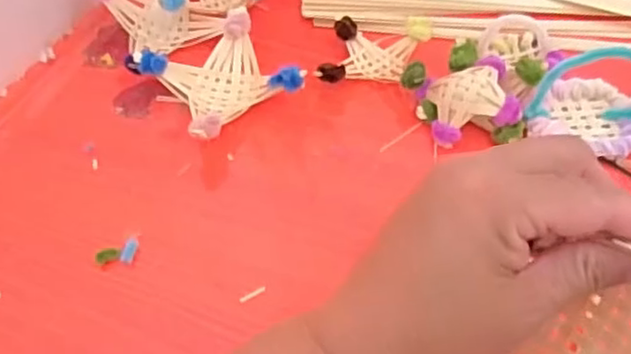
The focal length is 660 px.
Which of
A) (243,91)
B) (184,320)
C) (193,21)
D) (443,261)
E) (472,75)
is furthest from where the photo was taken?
(193,21)

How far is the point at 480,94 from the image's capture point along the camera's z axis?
40.1 centimetres

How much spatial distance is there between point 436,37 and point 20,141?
11.19 inches

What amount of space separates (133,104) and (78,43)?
0.278 feet

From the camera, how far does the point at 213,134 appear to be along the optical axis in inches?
15.54

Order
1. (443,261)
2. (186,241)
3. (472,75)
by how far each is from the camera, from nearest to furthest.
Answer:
(443,261) < (186,241) < (472,75)

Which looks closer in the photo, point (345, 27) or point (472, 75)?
point (472, 75)

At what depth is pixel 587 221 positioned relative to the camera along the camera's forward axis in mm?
221

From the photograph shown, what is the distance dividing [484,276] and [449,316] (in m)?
0.017

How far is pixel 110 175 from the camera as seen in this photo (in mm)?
404

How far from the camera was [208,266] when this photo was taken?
14.06 inches

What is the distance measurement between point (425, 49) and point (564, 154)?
22.5 cm

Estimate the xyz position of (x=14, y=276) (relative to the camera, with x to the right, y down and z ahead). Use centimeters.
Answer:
(-16.4, 5.4, 35.6)

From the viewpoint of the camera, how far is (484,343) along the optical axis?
0.727 feet

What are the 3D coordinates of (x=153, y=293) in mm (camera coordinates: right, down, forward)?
(-85, 61, 345)

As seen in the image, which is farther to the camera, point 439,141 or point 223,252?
point 439,141

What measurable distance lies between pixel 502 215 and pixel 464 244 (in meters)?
0.016

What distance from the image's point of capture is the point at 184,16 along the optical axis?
50.2 cm

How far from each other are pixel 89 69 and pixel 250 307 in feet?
0.769

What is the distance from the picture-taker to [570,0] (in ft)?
1.607

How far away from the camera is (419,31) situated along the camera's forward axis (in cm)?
45.7

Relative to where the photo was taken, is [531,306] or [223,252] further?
[223,252]

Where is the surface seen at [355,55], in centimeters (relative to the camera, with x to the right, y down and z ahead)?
(2.8, -8.5, 46.5)
